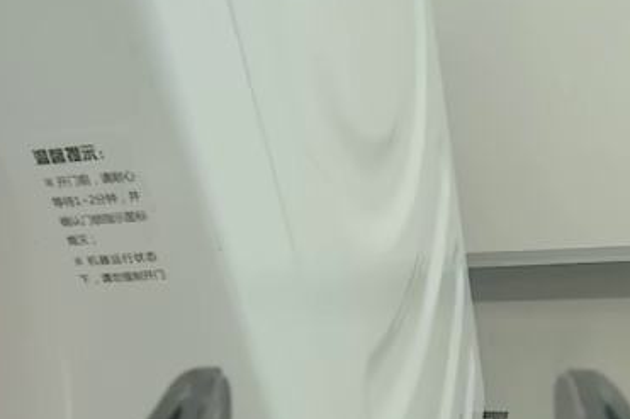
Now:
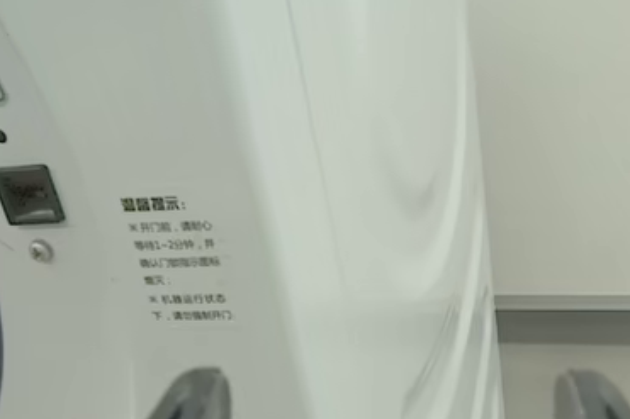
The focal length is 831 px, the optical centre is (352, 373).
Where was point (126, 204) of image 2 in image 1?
[39, 156]
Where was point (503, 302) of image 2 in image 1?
[475, 260]
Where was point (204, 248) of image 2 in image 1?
[128, 202]
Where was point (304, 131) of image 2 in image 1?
[234, 71]
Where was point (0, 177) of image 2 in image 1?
out of view
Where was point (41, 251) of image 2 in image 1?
out of view
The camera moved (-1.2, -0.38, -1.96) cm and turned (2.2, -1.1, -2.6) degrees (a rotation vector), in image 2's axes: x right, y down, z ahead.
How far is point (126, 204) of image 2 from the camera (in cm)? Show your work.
In image 1: (39, 156)
Lens distortion: small
With the camera's turn undone = (39, 156) rotated by (-2.2, 1.1, 2.6) degrees = (69, 178)
Shift in x = 69 - 126 = -57 px
Pixels from centre = 69 - 352 = -283 px
Depth = (focal length × move right - pixels from centre × move ahead) / shift = (831 × (-1.2) - (-283) × (-1.96)) / (-57) = (-997.2 - 554.68) / (-57) = -1551.88 / (-57) = 27.2 cm
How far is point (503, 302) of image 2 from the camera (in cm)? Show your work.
In image 1: (475, 260)
Lens distortion: small
With the camera's turn undone = (475, 260) rotated by (-2.2, 1.1, 2.6) degrees = (495, 298)
Shift in x = 495 - 503 = -8 px, too small to triangulate
Estimated depth ≈ 101.0 cm
